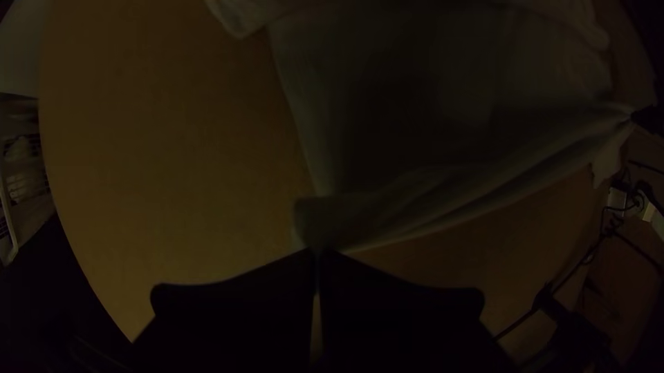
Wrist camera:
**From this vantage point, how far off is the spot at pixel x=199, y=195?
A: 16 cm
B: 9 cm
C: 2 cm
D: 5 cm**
A

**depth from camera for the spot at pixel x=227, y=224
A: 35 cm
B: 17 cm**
B

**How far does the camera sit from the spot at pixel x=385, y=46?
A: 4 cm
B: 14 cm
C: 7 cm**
B

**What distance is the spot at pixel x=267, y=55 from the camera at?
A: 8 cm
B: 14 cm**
B

